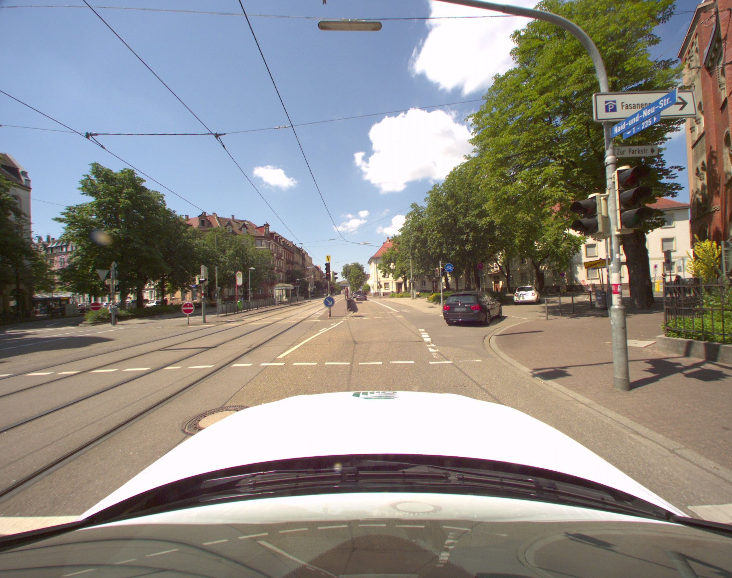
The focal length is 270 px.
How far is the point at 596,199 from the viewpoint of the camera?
4005 mm

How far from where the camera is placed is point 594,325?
9.28m

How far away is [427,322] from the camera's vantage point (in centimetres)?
1302

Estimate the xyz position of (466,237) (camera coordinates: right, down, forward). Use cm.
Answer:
(728, -376, 2101)

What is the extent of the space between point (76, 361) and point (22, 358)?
2601mm

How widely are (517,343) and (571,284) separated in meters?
39.7

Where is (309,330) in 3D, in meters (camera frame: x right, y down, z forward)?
(-2.57, 1.77, 11.48)

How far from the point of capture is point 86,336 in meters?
13.1

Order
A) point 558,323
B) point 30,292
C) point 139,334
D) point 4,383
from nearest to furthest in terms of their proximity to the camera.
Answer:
1. point 4,383
2. point 558,323
3. point 139,334
4. point 30,292

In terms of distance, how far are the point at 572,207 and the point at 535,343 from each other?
430 cm

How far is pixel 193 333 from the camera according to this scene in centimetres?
1189

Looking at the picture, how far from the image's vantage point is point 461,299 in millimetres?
12552

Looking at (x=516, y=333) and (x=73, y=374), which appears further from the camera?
(x=516, y=333)

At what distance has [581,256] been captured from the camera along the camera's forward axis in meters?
37.5

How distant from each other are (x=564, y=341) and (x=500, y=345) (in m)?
1.63

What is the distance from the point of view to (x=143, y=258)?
80.5 ft

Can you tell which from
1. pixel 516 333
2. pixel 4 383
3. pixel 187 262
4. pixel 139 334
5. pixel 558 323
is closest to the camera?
pixel 4 383

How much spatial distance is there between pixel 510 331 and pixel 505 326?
1.33m

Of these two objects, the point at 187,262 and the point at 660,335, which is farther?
the point at 187,262

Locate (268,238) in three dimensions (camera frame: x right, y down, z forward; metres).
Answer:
(-25.54, -12.09, 68.34)

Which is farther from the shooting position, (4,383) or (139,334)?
(139,334)

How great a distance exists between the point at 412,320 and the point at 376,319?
82.2 inches

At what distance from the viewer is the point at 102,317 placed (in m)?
20.0
